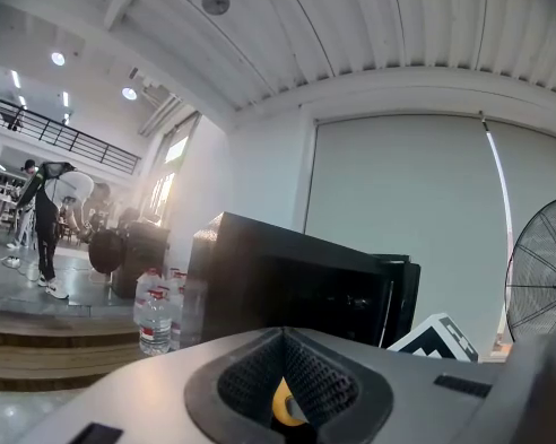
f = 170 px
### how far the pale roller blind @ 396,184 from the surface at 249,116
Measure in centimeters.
roughly 205 centimeters

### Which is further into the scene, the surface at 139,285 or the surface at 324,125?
the surface at 324,125

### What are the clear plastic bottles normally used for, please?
Holding water or other liquids.

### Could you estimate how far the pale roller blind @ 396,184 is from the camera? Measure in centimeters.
It's roughly 135 centimeters from the lens.

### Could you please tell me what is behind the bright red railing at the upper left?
The railing is black, not red.

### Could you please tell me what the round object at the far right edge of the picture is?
A large caged fan.

